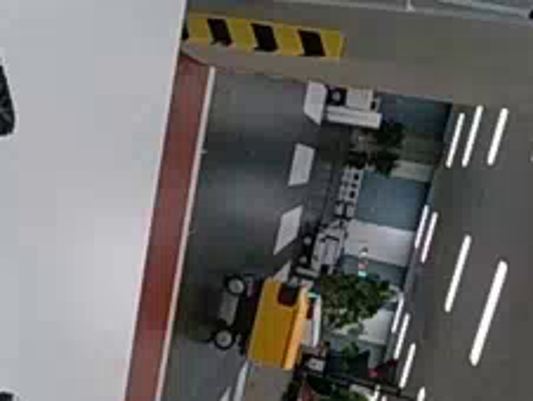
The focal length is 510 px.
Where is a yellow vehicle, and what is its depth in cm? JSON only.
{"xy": [262, 305], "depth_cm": 440.5}
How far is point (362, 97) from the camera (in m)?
8.63
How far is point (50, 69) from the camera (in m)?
0.35
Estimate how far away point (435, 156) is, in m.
12.68
